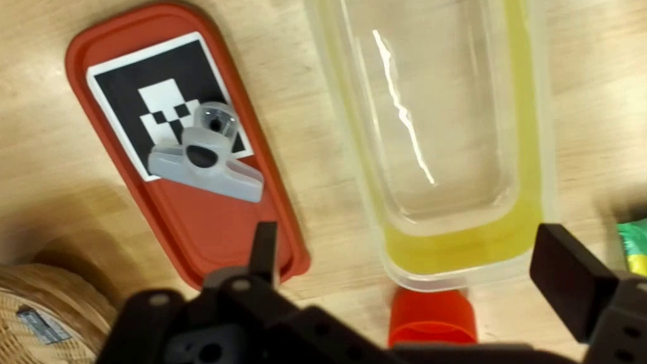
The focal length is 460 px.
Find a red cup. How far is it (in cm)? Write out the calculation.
Pixel: (431, 317)
Endpoints: (390, 317), (474, 314)
Span in the image = sqrt((474 - 390)**2 + (317 - 314)**2) = 84 px
Real span ~ 6.8 cm
Distance = focal length * real span / span in the image = 460 * 6.8 / 84 = 37.2 cm
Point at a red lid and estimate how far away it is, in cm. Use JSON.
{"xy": [213, 233], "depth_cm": 39.3}
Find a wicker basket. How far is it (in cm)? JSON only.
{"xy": [16, 346], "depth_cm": 45.4}
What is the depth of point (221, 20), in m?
0.308
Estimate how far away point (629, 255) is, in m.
0.345
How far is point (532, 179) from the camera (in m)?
0.347
